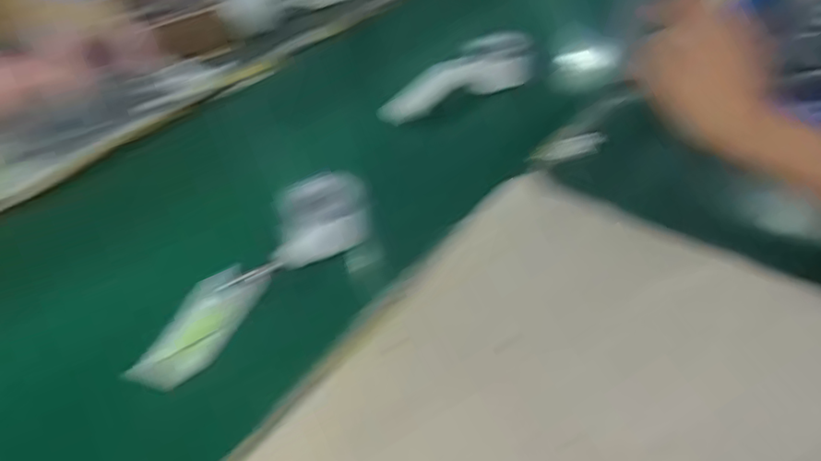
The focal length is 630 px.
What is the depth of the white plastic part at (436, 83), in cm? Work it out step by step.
Endpoints: (378, 109), (534, 59)
Physical span ≈ 20.0 cm
Span in pixels = √((534 - 378)² + (109 - 59)²) = 164 px
Depth = focal length × physical span / span in pixels = 630 × 20.0 / 164 = 76.8 cm
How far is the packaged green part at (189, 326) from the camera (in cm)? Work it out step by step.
Endpoints: (265, 265), (162, 391)
Physical span ≈ 13.0 cm
Span in pixels = √((265 - 162)² + (391 - 265)²) = 163 px
Depth = focal length × physical span / span in pixels = 630 × 13.0 / 163 = 50.2 cm
